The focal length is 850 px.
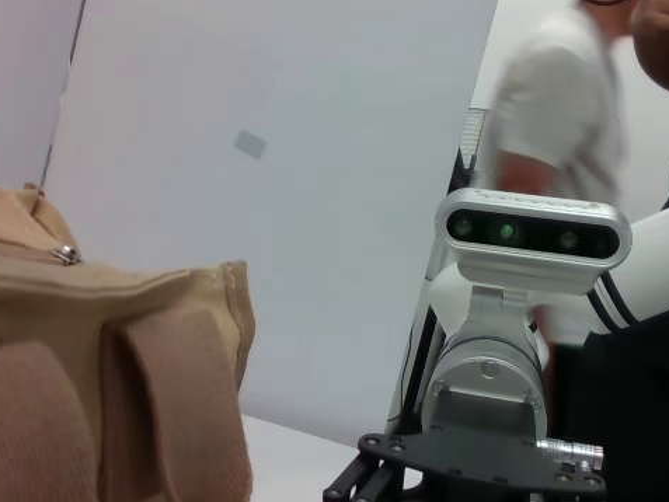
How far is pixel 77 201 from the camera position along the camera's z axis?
0.890 meters

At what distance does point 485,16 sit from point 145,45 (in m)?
0.344

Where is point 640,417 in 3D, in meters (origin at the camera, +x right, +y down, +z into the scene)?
(0.309, 0.168, 0.866)

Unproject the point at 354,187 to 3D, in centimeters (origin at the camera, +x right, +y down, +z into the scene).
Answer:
(1.9, -6.3, 84.2)

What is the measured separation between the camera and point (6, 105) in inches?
31.34

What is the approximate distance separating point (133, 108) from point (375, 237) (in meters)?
0.282

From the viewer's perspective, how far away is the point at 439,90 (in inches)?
32.54

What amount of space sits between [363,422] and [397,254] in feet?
0.560

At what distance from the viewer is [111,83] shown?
884 millimetres

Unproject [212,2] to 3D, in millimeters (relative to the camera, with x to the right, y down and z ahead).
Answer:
(-123, -252, 866)

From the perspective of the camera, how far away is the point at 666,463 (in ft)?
2.767

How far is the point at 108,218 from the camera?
0.885m

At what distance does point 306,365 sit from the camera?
0.855 meters

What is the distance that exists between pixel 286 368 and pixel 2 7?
421mm

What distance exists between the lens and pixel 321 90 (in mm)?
846

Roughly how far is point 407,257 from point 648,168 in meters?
2.111

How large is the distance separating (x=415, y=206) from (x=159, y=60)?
11.89 inches

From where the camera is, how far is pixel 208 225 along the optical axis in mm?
868
